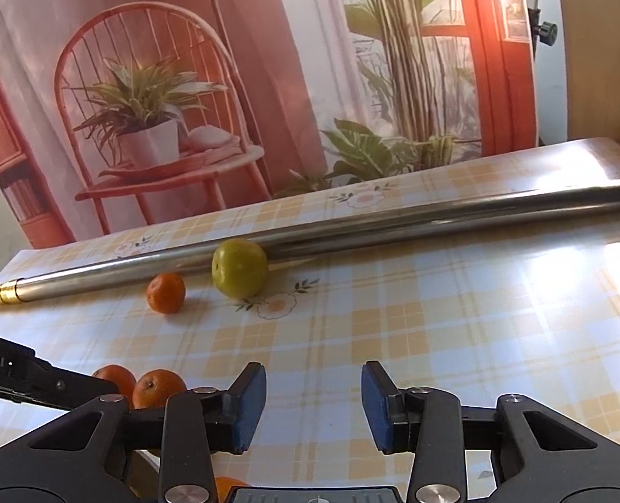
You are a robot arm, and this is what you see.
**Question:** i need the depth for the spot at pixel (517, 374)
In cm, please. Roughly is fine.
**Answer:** Roughly 22 cm from the viewpoint.

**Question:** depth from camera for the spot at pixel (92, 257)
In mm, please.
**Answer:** It's 500 mm away.

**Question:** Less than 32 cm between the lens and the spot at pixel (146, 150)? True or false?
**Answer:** False

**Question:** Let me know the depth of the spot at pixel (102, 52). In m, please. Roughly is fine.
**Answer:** The spot at pixel (102, 52) sits about 0.68 m away.

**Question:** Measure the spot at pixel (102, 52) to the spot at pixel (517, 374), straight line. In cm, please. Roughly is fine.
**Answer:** About 82 cm apart.

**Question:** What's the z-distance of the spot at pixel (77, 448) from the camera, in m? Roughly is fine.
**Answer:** That's 0.07 m.

